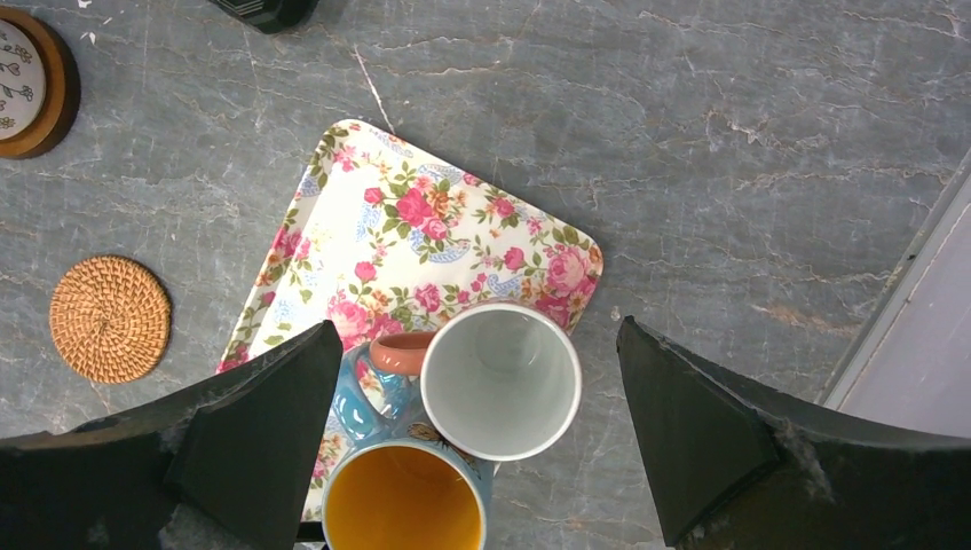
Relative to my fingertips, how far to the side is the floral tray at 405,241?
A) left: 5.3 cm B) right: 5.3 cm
A)
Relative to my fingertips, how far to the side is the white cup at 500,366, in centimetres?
right: 1.4 cm
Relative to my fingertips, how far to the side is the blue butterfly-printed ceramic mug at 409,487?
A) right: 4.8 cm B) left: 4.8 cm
B)
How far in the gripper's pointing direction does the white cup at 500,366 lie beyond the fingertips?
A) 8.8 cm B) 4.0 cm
A)
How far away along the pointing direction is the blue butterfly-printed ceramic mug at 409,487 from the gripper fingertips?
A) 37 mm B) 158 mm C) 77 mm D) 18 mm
D)
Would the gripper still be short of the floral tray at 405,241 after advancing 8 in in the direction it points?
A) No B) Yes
A)
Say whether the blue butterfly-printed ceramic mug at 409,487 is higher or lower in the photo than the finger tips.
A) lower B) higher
A)
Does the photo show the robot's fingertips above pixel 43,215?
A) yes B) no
B)
